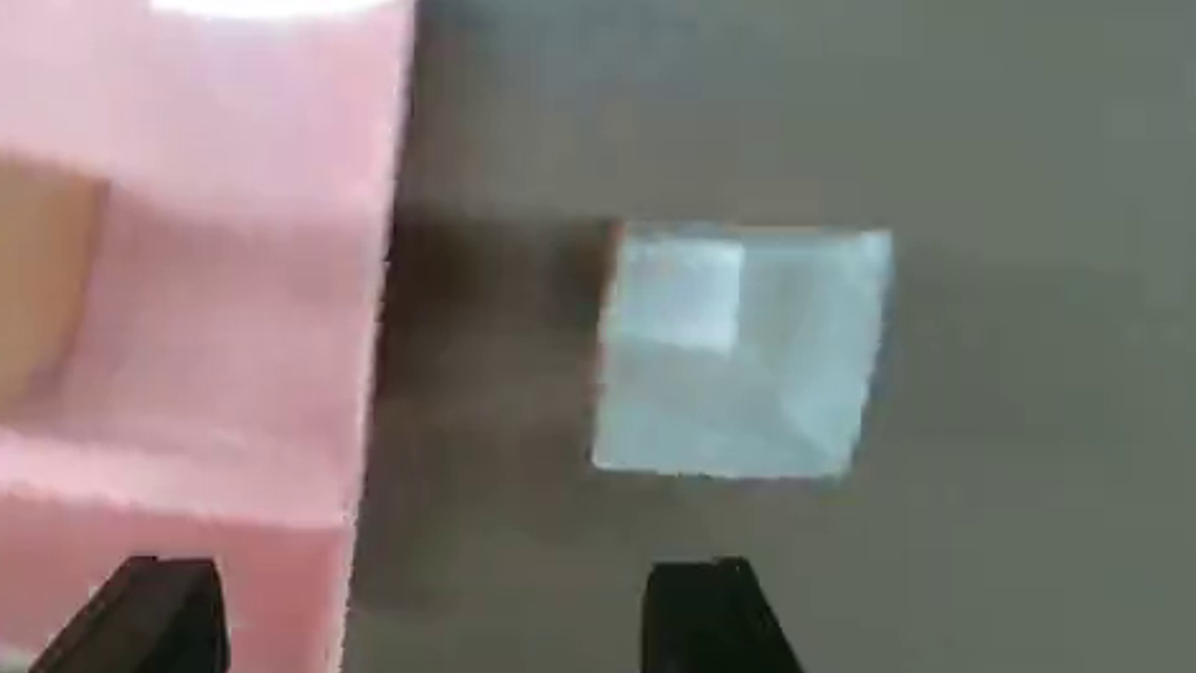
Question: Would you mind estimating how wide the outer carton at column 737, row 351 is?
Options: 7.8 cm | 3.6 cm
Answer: 7.8 cm

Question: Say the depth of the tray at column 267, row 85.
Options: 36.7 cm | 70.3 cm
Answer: 36.7 cm

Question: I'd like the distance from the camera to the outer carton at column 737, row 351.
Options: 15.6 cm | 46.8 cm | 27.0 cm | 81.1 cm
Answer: 27.0 cm

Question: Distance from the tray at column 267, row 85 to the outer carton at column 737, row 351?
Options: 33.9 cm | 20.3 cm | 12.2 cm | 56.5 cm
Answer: 20.3 cm

